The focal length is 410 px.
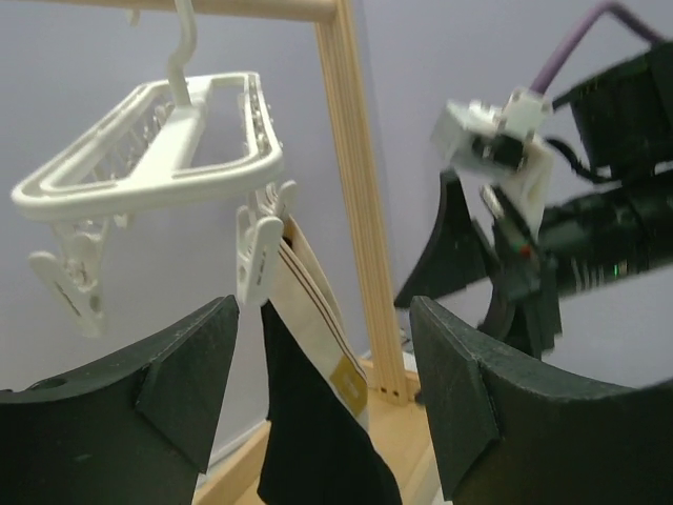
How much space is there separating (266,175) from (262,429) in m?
0.476

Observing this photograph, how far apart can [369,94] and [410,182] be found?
0.167m

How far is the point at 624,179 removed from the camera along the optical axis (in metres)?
0.240

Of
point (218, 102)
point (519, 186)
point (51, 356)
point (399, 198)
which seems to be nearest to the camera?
point (519, 186)

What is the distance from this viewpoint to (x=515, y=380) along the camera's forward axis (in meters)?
0.072

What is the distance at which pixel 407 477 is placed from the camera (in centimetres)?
51.4

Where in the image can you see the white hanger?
(159, 137)

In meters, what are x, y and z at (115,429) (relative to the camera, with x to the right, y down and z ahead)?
(-0.038, 0.029, 0.069)

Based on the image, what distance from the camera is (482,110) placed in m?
0.206

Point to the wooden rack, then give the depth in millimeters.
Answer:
(355, 199), 531 millimeters

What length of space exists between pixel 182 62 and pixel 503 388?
1.044 feet

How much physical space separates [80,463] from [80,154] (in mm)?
245

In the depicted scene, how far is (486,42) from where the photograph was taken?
549 millimetres

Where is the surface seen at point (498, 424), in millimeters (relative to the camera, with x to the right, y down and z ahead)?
(27, 28, 69)

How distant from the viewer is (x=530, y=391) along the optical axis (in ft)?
0.204

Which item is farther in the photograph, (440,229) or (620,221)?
(440,229)

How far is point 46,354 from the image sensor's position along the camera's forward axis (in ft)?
1.506

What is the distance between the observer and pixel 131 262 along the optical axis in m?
0.501

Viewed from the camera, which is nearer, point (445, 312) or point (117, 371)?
point (117, 371)
